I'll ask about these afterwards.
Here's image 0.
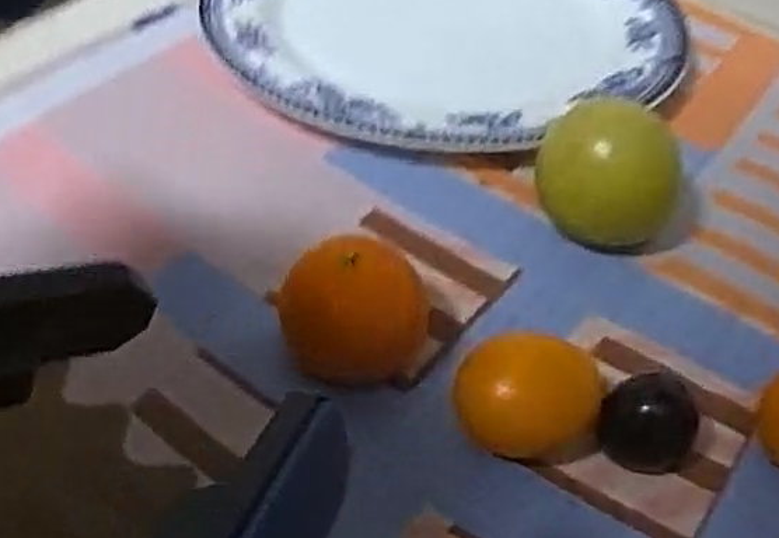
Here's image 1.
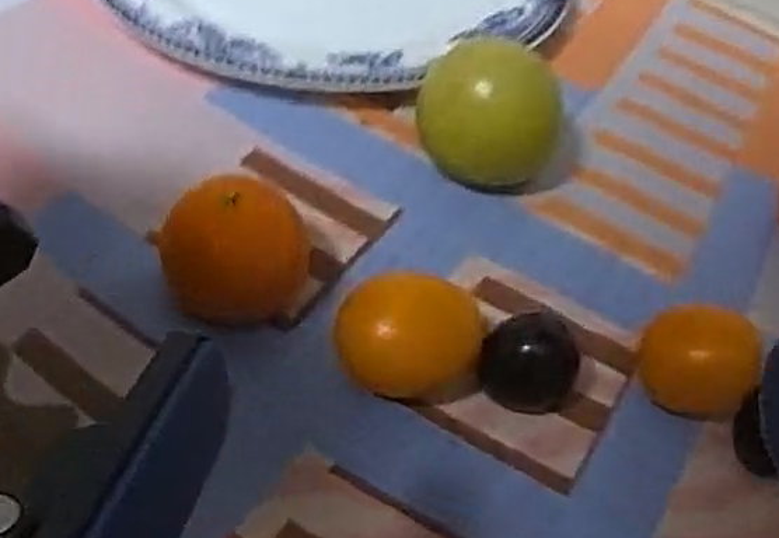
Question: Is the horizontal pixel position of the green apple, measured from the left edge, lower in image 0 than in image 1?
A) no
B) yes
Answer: A

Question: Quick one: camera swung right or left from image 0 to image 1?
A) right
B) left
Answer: A

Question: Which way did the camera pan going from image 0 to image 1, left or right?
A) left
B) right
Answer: B

